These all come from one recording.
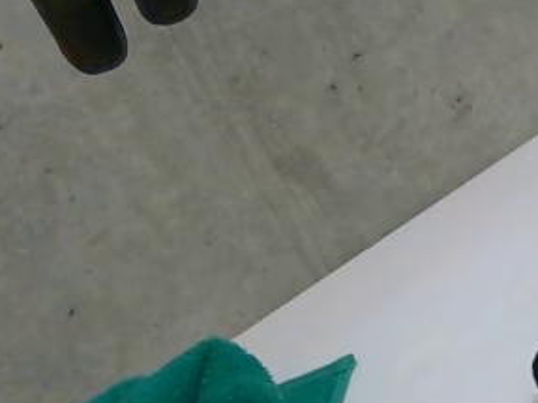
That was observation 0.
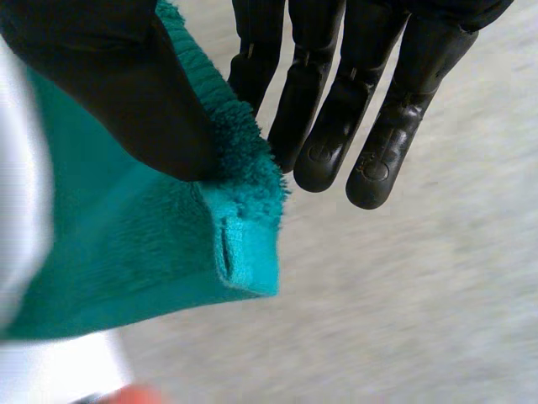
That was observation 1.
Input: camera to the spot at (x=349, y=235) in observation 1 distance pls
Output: around 56.4 cm
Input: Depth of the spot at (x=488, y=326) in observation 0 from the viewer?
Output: around 40.3 cm
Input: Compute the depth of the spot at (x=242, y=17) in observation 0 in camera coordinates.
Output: around 69.2 cm
